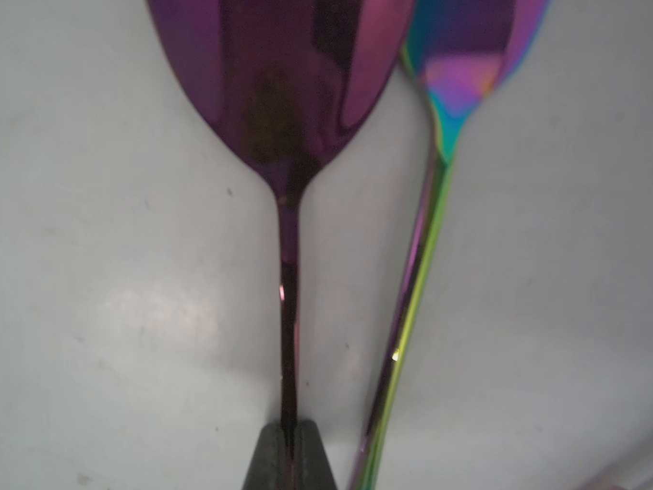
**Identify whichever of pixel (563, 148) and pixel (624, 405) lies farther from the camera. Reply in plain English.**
Farther: pixel (624, 405)

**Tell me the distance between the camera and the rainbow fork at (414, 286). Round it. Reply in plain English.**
8 cm from the camera.

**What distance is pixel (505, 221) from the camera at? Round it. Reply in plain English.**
About 7 cm.

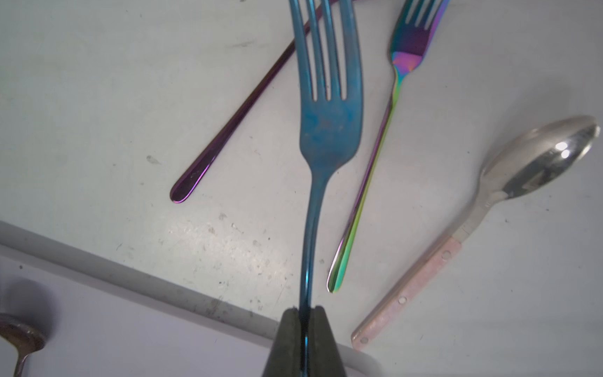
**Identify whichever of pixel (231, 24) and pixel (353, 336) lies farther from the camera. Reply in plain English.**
Farther: pixel (353, 336)

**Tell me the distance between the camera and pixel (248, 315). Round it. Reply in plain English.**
19 cm from the camera.

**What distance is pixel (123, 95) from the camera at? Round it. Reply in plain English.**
About 15 cm.

